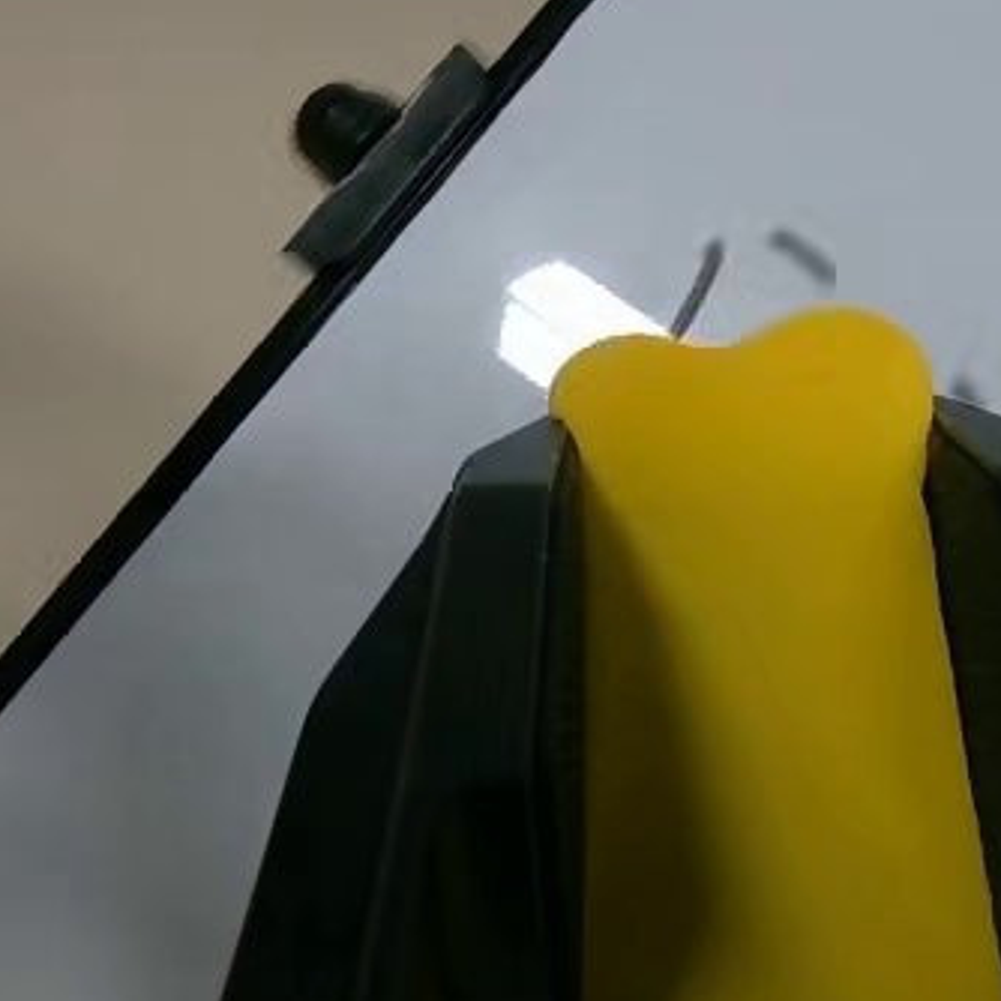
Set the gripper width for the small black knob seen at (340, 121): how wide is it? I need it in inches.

0.4 inches

